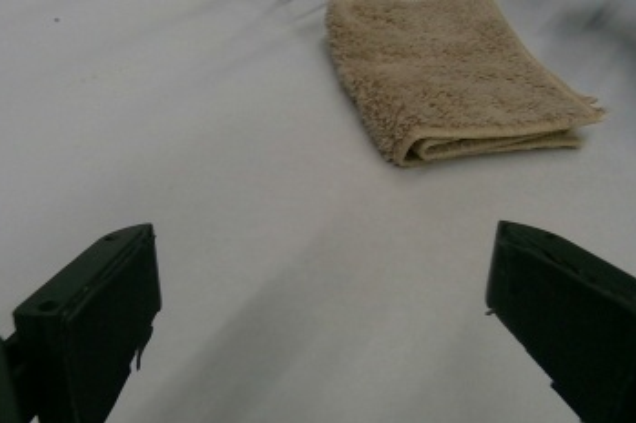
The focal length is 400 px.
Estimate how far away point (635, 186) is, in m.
0.21
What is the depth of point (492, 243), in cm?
18.5
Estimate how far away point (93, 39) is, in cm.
24.4
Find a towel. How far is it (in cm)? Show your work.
Pixel: (452, 77)
Endpoints: (341, 83), (565, 83)
Span in pixels = 565 - 341 = 224 px
Physical span ~ 13.5 cm
Distance = focal length * physical span / span in pixels = 400 * 13.5 / 224 = 24.1 cm
